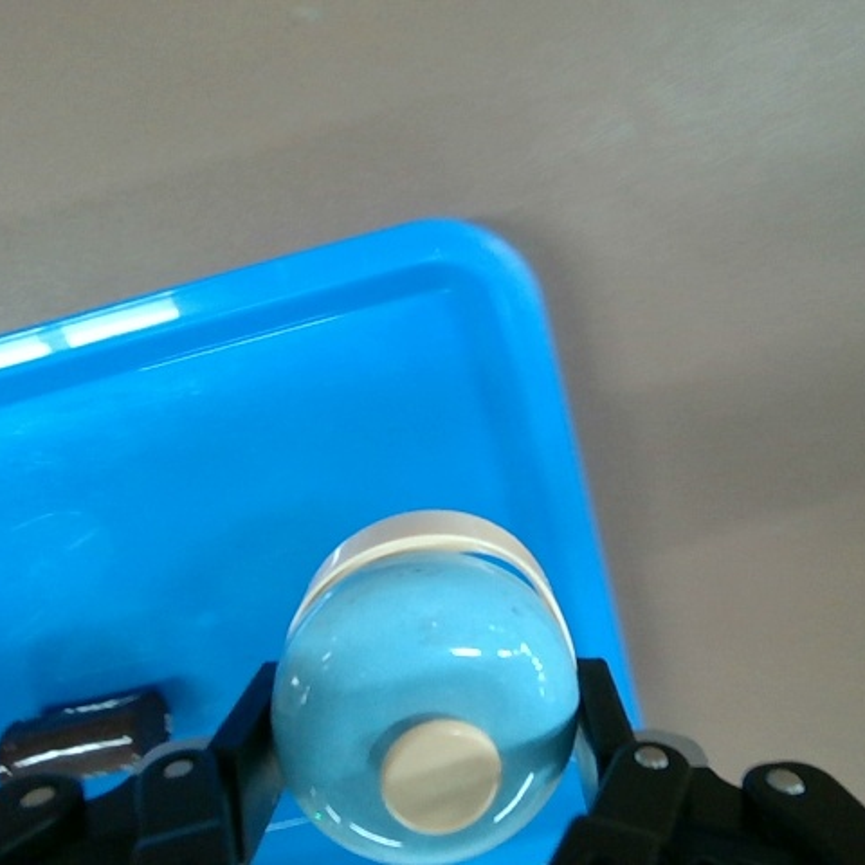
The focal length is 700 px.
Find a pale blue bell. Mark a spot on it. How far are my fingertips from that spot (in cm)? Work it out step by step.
Where the fingertips would meet: at (432, 689), depth ≈ 16.4 cm
Pale blue bell: at (424, 671), depth ≈ 11.6 cm
Forward = object depth - fingertip depth = 11.6 - 16.4 = -4.8 cm
Right of the fingertips ≈ 0.2 cm
Down from the fingertips ≈ -2.0 cm
Total distance = √(forward² + right² + down²) = √((-4.8)² + 0.2² + (-2.0)²) = 5.2 cm
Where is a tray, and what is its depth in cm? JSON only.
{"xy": [258, 451], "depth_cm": 27.7}
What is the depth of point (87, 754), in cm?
27.2
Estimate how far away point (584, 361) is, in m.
0.273
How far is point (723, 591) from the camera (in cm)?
29.7
